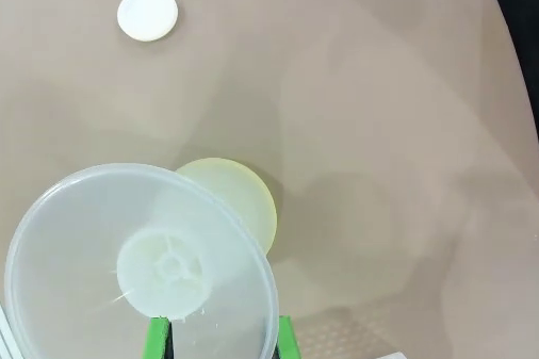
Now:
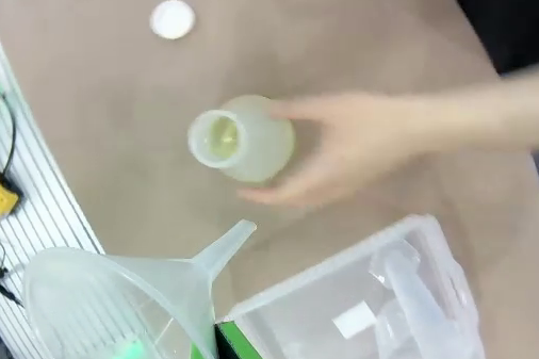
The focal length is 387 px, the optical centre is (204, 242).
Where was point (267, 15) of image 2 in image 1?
[284, 40]
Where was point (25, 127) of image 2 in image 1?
out of view
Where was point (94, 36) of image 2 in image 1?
[41, 12]
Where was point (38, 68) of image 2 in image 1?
out of view
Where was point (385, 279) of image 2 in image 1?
out of view
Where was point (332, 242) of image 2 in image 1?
out of view
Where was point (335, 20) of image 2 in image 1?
[374, 73]
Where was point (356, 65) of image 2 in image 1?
[385, 144]
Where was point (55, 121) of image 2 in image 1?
out of view
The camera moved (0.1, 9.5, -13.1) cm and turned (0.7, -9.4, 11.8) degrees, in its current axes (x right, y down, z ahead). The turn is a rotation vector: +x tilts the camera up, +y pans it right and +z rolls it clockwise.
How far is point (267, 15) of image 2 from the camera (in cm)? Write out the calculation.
Match in image 1: (284, 40)
Lens distortion: too large to triangulate
Depth ~ 41.4 cm
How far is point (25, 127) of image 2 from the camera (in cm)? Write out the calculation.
Match in image 1: out of view, so can't triangulate
Depth ~ 72.2 cm
